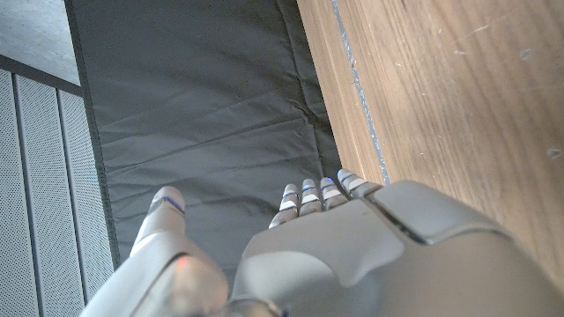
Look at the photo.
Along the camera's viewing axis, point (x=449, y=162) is 15.8 centimetres out.
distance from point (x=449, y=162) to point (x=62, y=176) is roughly 184.2 centimetres
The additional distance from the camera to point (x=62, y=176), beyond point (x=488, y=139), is 111.1 centimetres.
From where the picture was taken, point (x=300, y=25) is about 60.6 centimetres away.
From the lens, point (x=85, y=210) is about 130.4 centimetres away.
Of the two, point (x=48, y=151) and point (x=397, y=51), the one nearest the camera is point (x=397, y=51).
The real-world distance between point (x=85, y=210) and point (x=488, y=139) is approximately 186.2 centimetres.
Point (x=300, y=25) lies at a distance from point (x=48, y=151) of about 162.6 centimetres.
